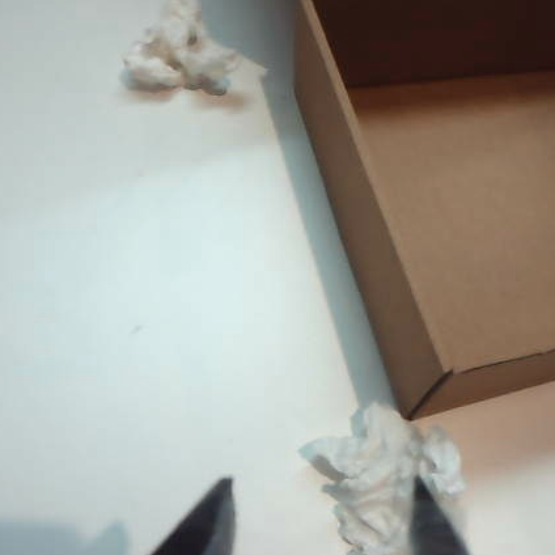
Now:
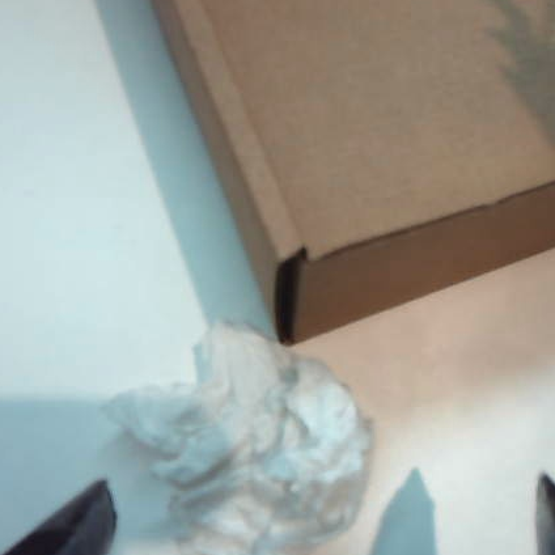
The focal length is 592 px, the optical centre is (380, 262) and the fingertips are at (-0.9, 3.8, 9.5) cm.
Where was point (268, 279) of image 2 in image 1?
[416, 378]
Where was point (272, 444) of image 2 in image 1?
[411, 473]
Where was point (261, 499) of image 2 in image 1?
[396, 509]
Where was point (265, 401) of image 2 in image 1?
[405, 450]
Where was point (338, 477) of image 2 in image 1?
[454, 491]
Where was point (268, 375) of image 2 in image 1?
[404, 435]
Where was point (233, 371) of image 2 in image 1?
[384, 431]
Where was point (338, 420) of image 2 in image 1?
[452, 461]
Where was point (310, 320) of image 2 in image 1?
[429, 406]
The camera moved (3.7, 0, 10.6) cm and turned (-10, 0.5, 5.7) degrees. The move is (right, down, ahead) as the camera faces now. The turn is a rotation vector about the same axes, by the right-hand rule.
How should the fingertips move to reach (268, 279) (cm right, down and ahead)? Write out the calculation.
In image 1: (416, 378)
Lens distortion: small
Without the rotation = (416, 378) rotated by (10, -0.5, -5.7) degrees = (416, 270)
Parallax in x = 416 − 268 = 148 px
Pixels from centre = 416 − 380 = 36 px
Depth = (focal length × move right − pixels from centre × move ahead) ÷ parallax = (592 × 3.7 − 36 × 10.6) ÷ 148 = (2190.4 − 381.6) ÷ 148 = 1808.8 ÷ 148 = 12.2 cm
Right of the camera = (x − centre x) × depth ÷ focal length = (268 − 380) × 12.2 ÷ 592 = -2.3 cm
Down from the camera = (y − centre y) × depth ÷ focal length = (279 − 262) × 12.2 ÷ 592 = 0.4 cm
From the fingertips = (right, down, depth) − fingertips = (-2.3, 0.4, 12.2) − (-0.9, 3.8, 9.5) = (-1.4, -3.4, 2.7) cm
Between the fingers? no
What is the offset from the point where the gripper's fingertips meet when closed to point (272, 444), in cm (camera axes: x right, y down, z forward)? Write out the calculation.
In image 1: (411, 473)
Lens distortion: small
Without the rotation = (411, 473) rotated by (10, -0.5, -5.7) degrees = (419, 359)
Parallax in x = 419 − 272 = 147 px
Pixels from centre = 419 − 380 = 39 px
Depth = (focal length × move right − pixels from centre × move ahead) ÷ parallax = (592 × 3.7 − 39 × 10.6) ÷ 147 = (2190.4 − 413.4) ÷ 147 = 1777 ÷ 147 = 12.1 cm
Right of the camera = (x − centre x) × depth ÷ focal length = (272 − 380) × 12.1 ÷ 592 = -2.2 cm
Down from the camera = (y − centre y) × depth ÷ focal length = (444 − 262) × 12.1 ÷ 592 = 3.7 cm
From the fingertips = (right, down, depth) − fingertips = (-2.2, 3.7, 12.1) − (-0.9, 3.8, 9.5) = (-1.3, -0.1, 2.6) cm
Between the fingers? no
